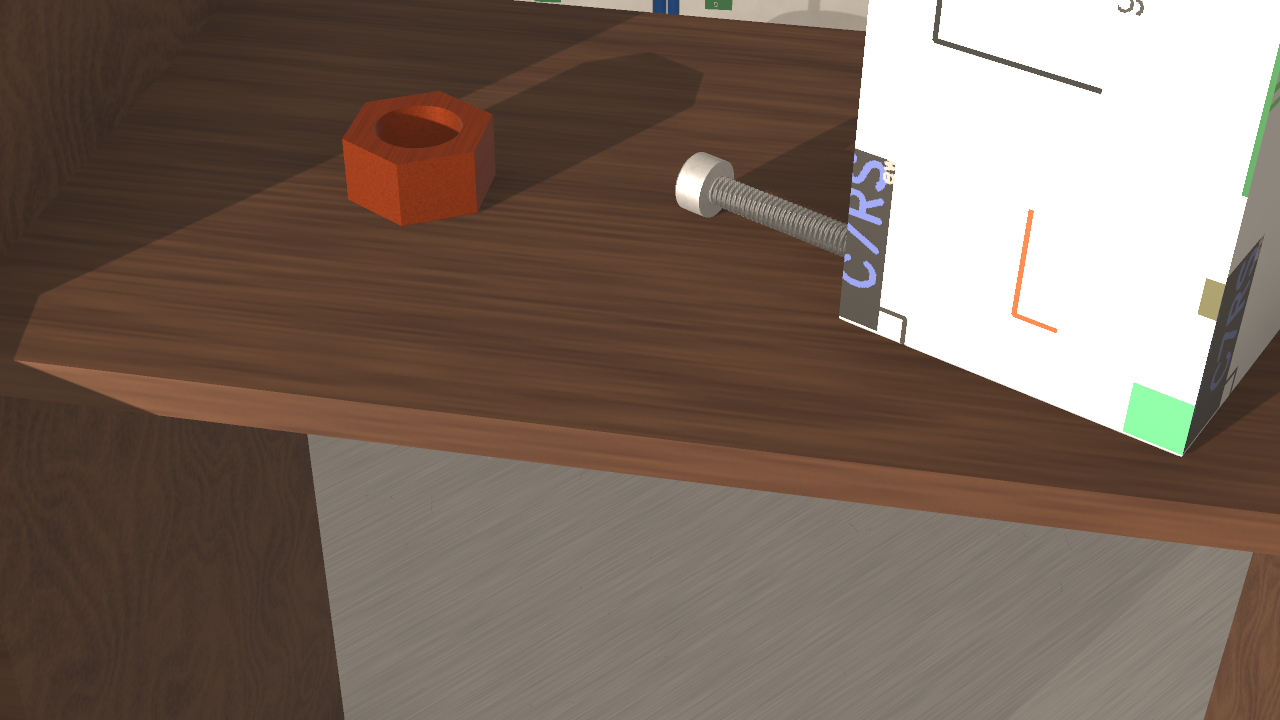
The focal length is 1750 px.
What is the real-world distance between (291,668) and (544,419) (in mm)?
261

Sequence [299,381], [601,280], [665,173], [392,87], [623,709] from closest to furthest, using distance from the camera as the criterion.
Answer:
[299,381] → [601,280] → [665,173] → [392,87] → [623,709]

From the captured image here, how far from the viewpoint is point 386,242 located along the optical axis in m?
0.327

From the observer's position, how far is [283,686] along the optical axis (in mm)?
511

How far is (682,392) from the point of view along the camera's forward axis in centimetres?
29.1

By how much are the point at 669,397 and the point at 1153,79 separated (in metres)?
0.092

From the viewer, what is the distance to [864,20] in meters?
2.759

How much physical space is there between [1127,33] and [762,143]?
119 mm

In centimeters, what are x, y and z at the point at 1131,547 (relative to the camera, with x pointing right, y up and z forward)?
(18.7, -7.1, 66.5)

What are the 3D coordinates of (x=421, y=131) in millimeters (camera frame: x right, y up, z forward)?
(-43, 45, 345)

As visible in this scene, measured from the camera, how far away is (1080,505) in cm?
27.3

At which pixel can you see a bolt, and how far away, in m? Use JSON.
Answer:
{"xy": [719, 191], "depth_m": 0.329}

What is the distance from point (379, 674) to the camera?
0.609 meters

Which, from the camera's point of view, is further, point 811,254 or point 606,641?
point 606,641

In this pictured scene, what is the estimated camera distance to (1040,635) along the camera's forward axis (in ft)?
2.058

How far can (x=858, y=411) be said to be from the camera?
11.30 inches

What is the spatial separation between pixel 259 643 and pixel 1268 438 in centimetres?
29.7

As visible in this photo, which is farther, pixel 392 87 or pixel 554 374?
pixel 392 87
